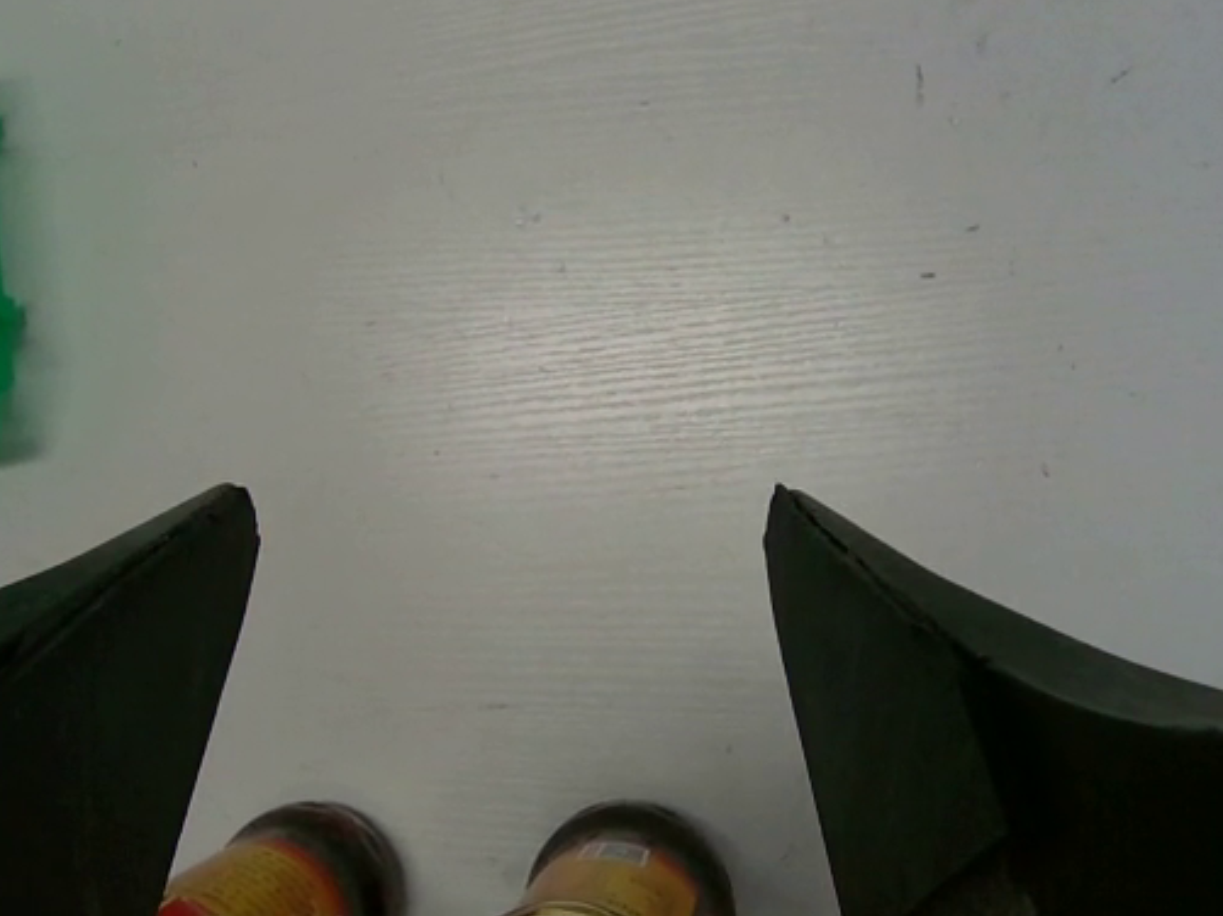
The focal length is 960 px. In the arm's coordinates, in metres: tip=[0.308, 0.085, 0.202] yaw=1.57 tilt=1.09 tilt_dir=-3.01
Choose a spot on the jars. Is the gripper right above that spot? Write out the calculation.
Jars: pixel (276, 902)
Going straight down, the gripper lands at: (660, 549)
Offset right in the image ≈ -0.103 m
Offset up in the image ≈ -0.103 m
Image right, in the arm's axes = (cos(yaw), sin(yaw)) = (cos(1.57), sin(1.57)) = (0.001, 1.000)
Image up, in the arm's axes = (-sin(yaw), cos(yaw)) = (-1.000, 0.001)
Move = offset right * image right + offset up * image up = -0.103 * (0.001, 1.000) + (-0.103) * (-1.000, 0.001) = (0.103, -0.103) m
Target = tip + move = (0.308, 0.085) + (0.103, -0.103) = (0.411, -0.018) m
Length of the move = sqrt(0.103^2 + (-0.103)^2) = 0.146 m
Lined up (within 0.02 m)? 0.146 >= 0.02, so no
